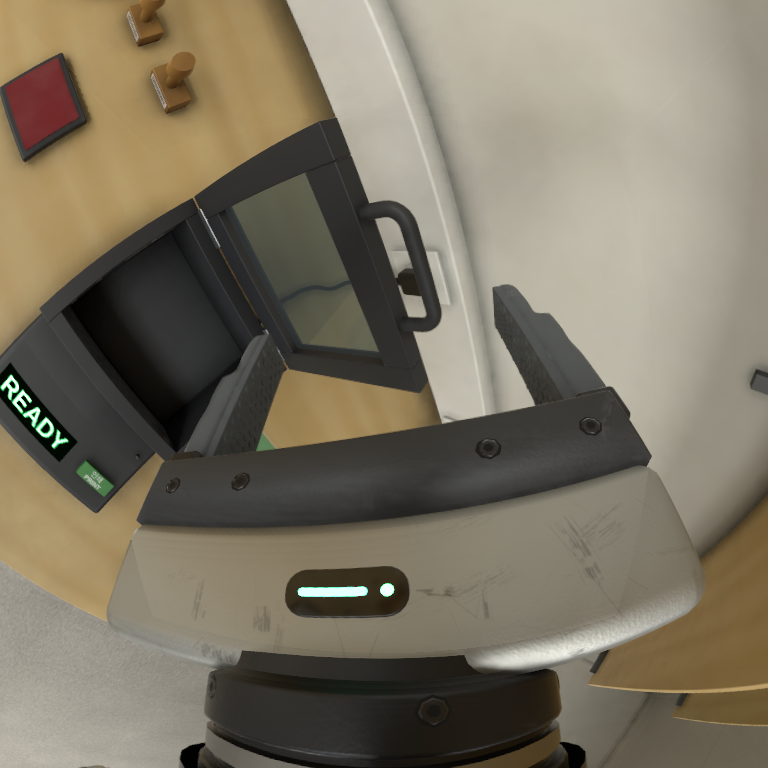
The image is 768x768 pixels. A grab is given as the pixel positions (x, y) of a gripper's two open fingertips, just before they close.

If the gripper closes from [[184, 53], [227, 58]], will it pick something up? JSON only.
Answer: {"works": false, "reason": "misses"}

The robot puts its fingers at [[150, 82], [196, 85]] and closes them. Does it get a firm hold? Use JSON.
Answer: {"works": true}

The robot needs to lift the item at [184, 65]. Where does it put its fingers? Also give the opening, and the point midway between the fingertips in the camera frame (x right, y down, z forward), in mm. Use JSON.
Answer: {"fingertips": [[156, 70], [195, 82]], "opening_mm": 49, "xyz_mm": [-216, -320, 205]}

